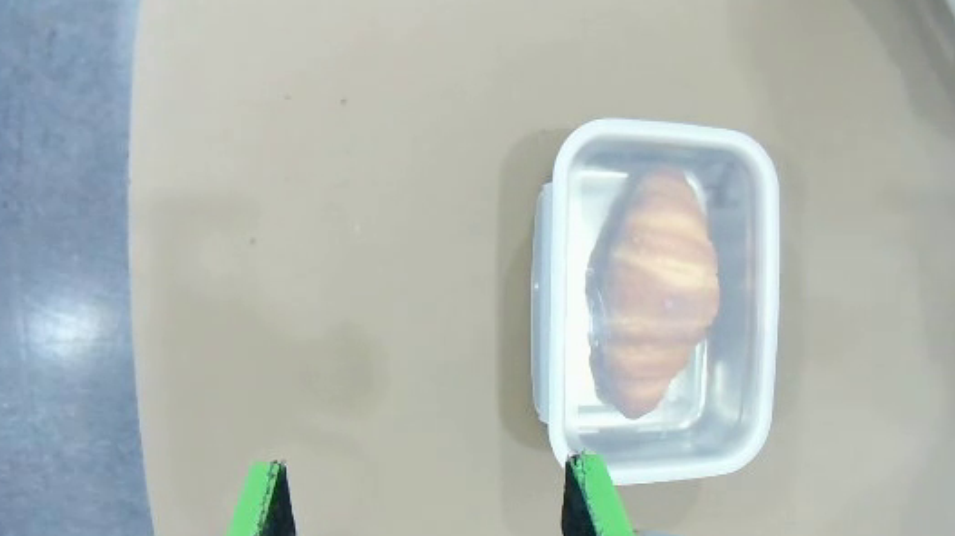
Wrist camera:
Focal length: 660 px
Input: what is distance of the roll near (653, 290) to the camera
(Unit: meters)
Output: 0.383 m
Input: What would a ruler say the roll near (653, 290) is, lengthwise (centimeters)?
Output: 13.6 cm
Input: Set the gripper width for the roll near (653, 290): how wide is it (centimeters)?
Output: 7.9 cm
